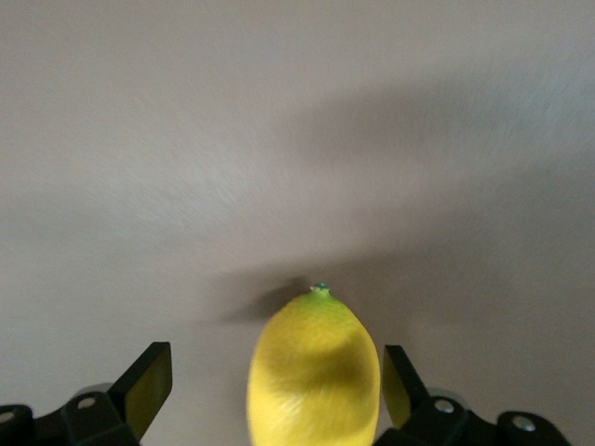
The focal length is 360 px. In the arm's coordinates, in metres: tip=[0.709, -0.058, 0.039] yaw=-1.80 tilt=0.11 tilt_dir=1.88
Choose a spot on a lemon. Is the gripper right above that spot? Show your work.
Lemon: pixel (314, 373)
Where the gripper would land: (277, 363)
Error right in the image ≈ 0.017 m
Error up in the image ≈ 0.005 m, ignoring height (the point only appears below the landing spot because of the viewpoint)
Image right, in the arm's axes = (cos(yaw), sin(yaw)) = (cos(-1.80), sin(-1.80)) = (-0.227, -0.974)
Image up, in the arm's axes = (-sin(yaw), cos(yaw)) = (0.974, -0.227)
Move = error right * image right + error up * image up = 0.017 * (-0.227, -0.974) + 0.005 * (0.974, -0.227) = (0.001, -0.018) m
Target = tip + move = (0.709, -0.058) + (0.001, -0.018) = (0.710, -0.076) m
Length of the move = sqrt(0.001^2 + (-0.018)^2) = 0.018 m
Lined up (within 0.02 m)? 0.018 < 0.02, so yes
